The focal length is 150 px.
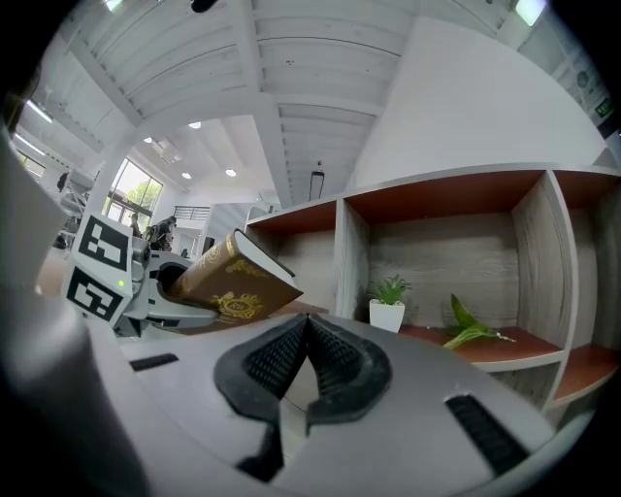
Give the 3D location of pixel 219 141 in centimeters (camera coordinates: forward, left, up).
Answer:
(277.0, 219.4, 247.0)

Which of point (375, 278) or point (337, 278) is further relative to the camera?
point (375, 278)

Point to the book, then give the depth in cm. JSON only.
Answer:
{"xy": [233, 282], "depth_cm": 15.7}

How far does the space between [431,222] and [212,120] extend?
3928 millimetres

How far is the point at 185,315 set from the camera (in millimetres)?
132

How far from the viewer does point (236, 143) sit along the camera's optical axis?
2880 millimetres

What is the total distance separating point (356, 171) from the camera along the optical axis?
2.01 meters

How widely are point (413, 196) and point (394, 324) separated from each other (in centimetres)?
18.9

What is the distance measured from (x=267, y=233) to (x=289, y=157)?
2.11 m

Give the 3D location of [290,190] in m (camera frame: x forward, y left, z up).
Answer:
(3.026, 0.434, 1.137)

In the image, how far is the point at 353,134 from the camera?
1.57 metres

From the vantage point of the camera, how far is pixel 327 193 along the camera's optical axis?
299.7 centimetres

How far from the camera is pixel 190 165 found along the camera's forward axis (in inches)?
138.28

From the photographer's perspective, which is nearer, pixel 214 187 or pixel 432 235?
pixel 432 235

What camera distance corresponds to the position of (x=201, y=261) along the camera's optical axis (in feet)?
0.49

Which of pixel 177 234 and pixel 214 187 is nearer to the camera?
pixel 177 234

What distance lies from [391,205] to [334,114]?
1800mm

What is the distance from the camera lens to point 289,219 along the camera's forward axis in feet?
1.13
